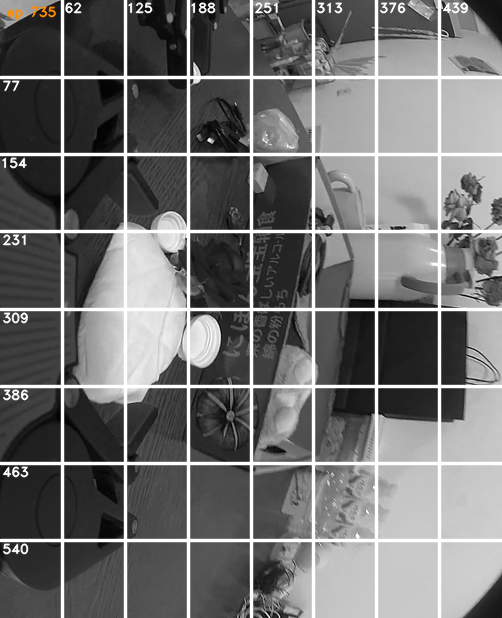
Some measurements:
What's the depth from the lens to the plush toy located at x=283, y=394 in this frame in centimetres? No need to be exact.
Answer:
The plush toy located at x=283, y=394 lies at roughly 25 centimetres from the camera.
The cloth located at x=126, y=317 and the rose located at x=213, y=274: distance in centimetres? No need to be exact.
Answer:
Straight-line distance, the cloth located at x=126, y=317 to the rose located at x=213, y=274: 6 centimetres.
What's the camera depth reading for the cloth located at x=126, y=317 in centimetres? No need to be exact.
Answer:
The cloth located at x=126, y=317 sits 17 centimetres from the camera.
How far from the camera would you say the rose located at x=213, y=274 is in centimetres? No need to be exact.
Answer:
The rose located at x=213, y=274 is at a depth of 19 centimetres.
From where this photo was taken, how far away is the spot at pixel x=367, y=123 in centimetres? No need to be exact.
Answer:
The camera depth at the spot at pixel x=367, y=123 is 98 centimetres.
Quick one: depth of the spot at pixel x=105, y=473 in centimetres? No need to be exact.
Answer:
The distance between the lens and the spot at pixel x=105, y=473 is 7 centimetres.
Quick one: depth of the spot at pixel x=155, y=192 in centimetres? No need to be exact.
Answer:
The z-distance from the camera to the spot at pixel x=155, y=192 is 19 centimetres.
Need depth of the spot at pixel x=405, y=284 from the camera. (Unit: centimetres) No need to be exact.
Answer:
Measured from the camera, the spot at pixel x=405, y=284 is 44 centimetres away.
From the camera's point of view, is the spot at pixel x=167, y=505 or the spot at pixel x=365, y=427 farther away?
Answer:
Ranking the spot at pixel x=365, y=427 and the spot at pixel x=167, y=505 by depth, the farther comes out as the spot at pixel x=365, y=427.
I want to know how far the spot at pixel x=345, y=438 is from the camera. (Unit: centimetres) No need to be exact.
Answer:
Relative to the camera, the spot at pixel x=345, y=438 sits at a depth of 49 centimetres.
